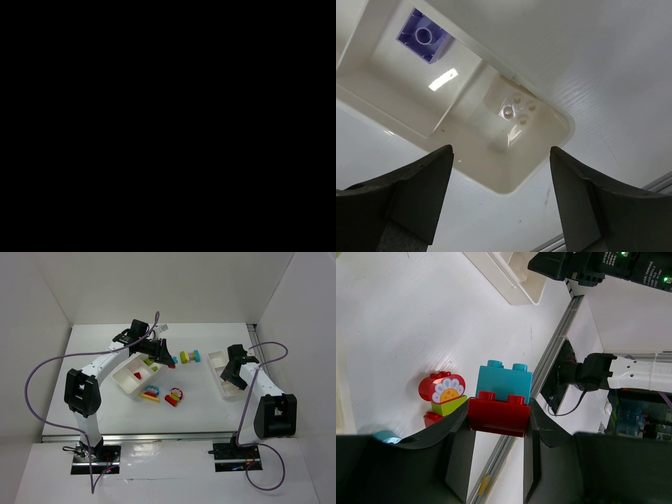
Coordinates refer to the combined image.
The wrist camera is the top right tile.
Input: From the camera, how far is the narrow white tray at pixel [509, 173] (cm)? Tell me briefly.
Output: The narrow white tray at pixel [509, 173] sits about 20.5 centimeters away.
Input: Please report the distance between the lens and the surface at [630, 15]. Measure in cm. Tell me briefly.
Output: The camera is 18.8 centimeters from the surface at [630, 15].
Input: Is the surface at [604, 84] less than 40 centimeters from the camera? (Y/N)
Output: Y
